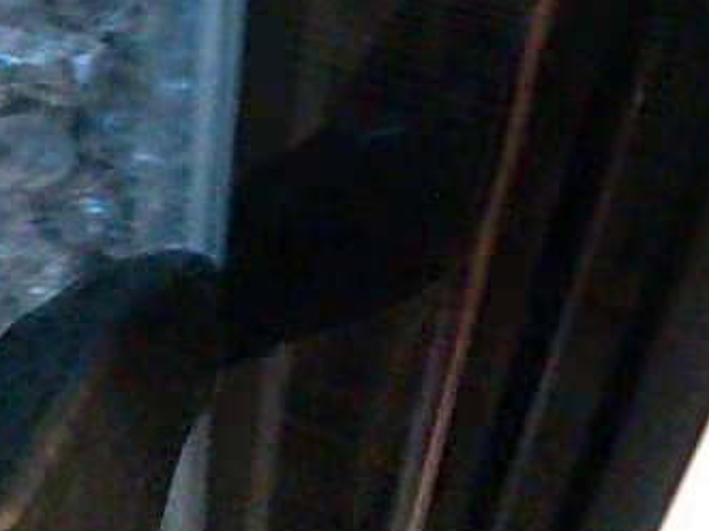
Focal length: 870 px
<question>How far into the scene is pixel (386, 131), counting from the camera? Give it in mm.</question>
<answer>89</answer>
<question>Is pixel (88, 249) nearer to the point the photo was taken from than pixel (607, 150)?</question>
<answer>No</answer>
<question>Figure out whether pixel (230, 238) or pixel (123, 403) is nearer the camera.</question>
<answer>pixel (123, 403)</answer>
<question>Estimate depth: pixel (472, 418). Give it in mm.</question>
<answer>110</answer>
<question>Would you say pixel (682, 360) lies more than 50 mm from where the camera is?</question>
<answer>Yes</answer>
